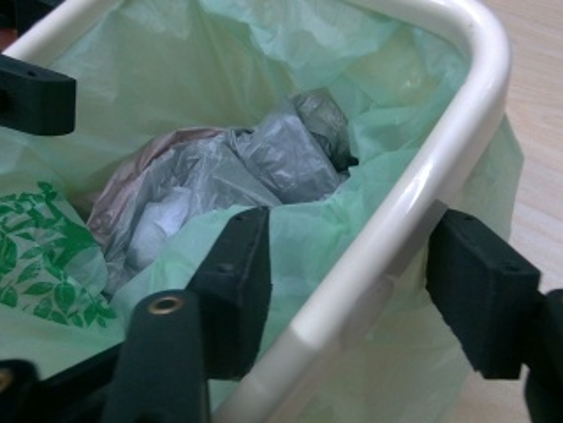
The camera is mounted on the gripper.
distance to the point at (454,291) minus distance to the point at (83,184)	-9.3 cm
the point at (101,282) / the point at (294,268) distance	7.8 cm
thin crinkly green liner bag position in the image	(210,53)
